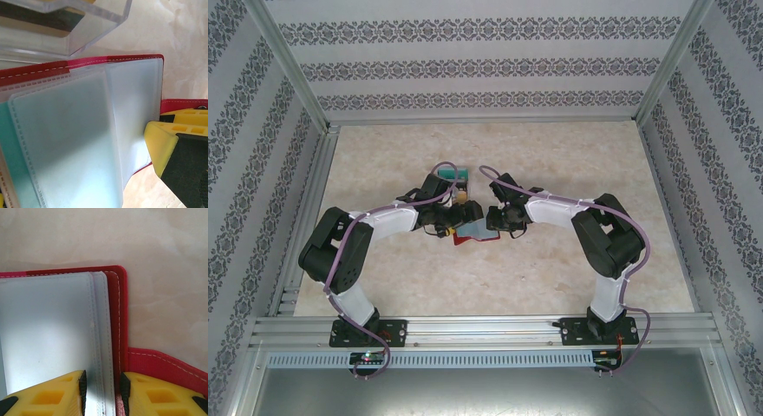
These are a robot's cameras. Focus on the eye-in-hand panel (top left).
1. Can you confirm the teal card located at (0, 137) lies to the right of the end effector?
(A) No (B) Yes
(A)
